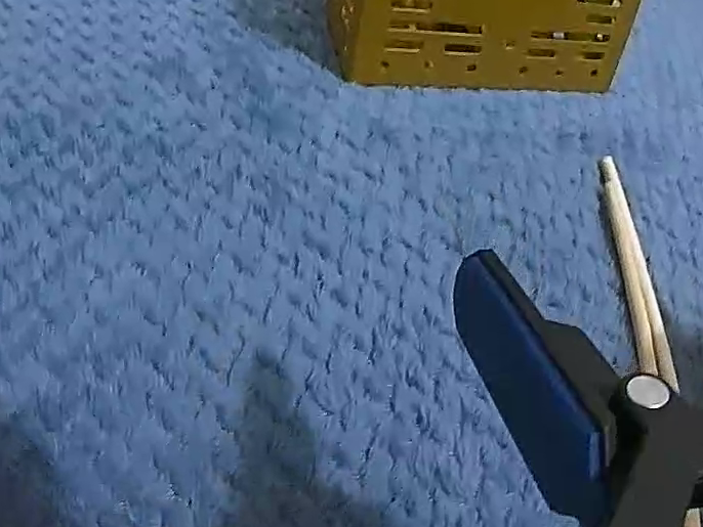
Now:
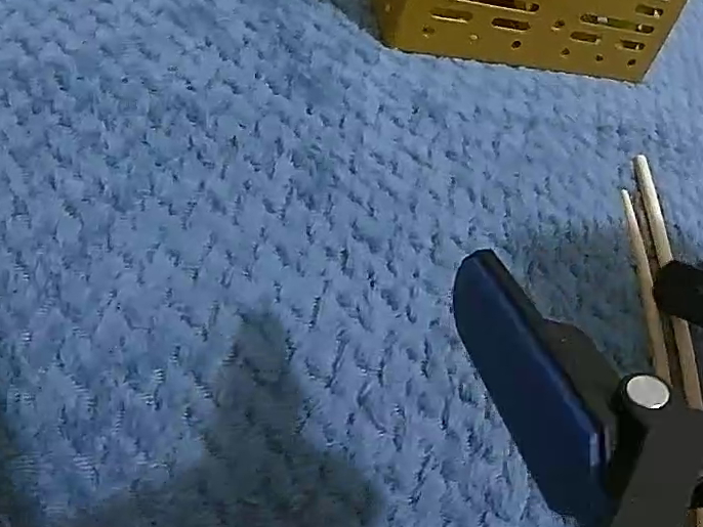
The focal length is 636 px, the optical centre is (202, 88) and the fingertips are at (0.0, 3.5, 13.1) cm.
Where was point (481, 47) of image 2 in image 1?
[438, 74]
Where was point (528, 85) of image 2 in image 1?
[487, 104]
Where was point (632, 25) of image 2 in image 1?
[589, 36]
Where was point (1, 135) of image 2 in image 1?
out of view
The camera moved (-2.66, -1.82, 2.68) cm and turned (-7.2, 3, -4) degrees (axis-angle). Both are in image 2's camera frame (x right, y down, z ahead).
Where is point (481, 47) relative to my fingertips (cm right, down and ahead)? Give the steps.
Match in image 1: (438, 74)
Lens distortion: too large to triangulate
Depth ≈ 26.5 cm
Right of the camera ≈ 12.5 cm
Down from the camera ≈ -1.8 cm
From the fingertips = (right, down, depth) - fingertips = (12.5, -1.8, 26.5) - (0.0, 3.5, 13.1) = (12.5, -5.3, 13.4) cm
If I closed now, would that point be between the fingertips? no
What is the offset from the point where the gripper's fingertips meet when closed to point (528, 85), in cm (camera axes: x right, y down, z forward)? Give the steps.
Match in image 1: (487, 104)
Lens distortion: too large to triangulate
Depth ≈ 26.2 cm
Right of the camera ≈ 14.8 cm
Down from the camera ≈ -0.1 cm
From the fingertips = (right, down, depth) - fingertips = (14.8, -0.1, 26.2) - (0.0, 3.5, 13.1) = (14.8, -3.6, 13.1) cm
If I closed now, would that point be between the fingertips? no
